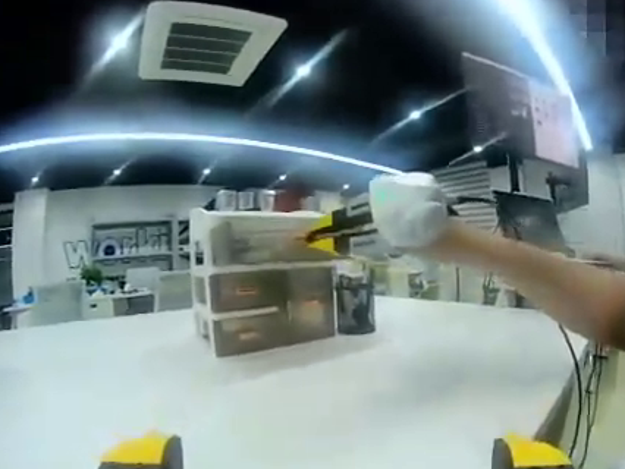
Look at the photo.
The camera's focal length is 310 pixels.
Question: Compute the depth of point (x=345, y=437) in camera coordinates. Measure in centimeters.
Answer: 21.2 centimeters

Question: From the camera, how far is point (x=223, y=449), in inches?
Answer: 7.7 inches

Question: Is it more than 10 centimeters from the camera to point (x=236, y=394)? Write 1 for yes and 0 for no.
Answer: 1

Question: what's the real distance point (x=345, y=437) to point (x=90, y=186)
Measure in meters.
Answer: 5.640 meters

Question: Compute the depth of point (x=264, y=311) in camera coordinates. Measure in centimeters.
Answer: 48.5 centimeters

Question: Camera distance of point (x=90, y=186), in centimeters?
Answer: 424.2 centimeters

